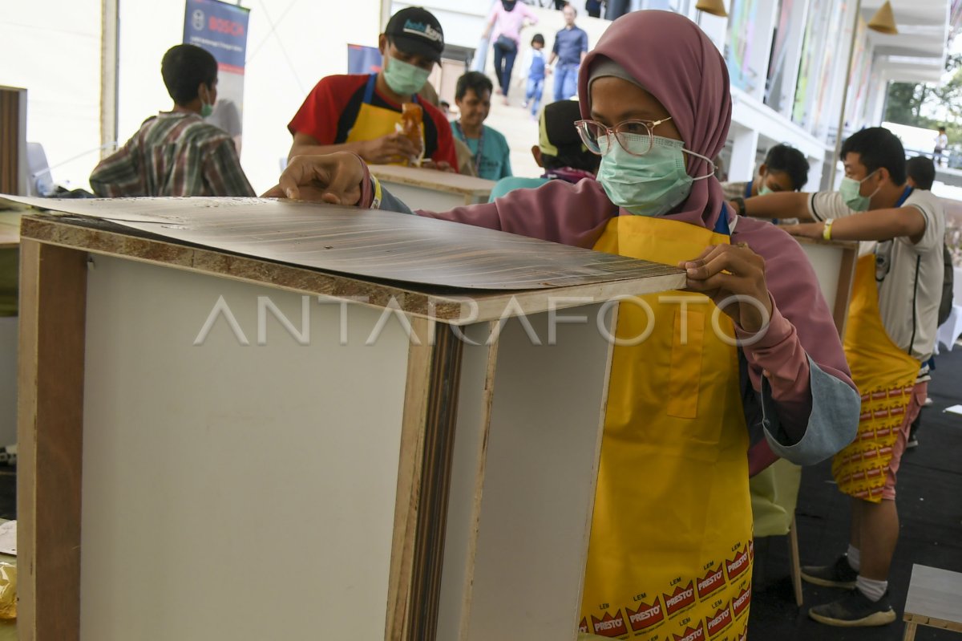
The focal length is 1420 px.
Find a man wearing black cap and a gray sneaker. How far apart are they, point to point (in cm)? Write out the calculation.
Man wearing black cap: pixel (380, 101), depth ~ 435.0 cm
Gray sneaker: pixel (854, 611), depth ~ 457.4 cm
Offset across the image ~ 220.9 cm
Depth offset = 457.4 - 435.0 = 22.4 cm
Straight-line distance = sqrt(offset across the image**2 + depth offset**2) = sqrt(220.9**2 + 22.4**2) = 222.0 cm
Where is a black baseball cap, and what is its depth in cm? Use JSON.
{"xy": [417, 33], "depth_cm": 435.9}
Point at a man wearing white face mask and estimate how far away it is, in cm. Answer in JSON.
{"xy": [875, 350], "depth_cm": 461.8}
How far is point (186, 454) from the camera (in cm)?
224.0
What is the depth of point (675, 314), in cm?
272.5
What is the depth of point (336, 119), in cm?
424.1
